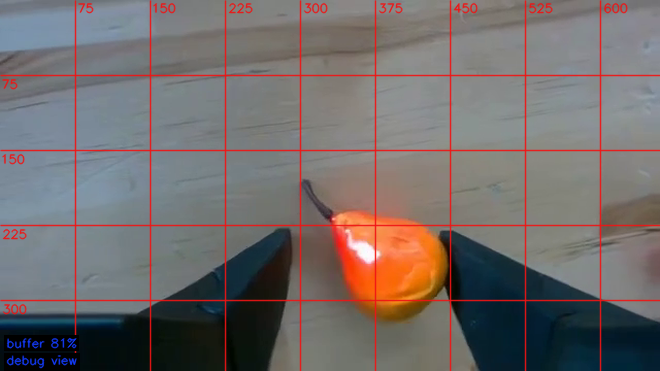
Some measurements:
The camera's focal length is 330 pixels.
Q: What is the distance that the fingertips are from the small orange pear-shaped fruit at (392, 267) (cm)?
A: 2.2 centimeters
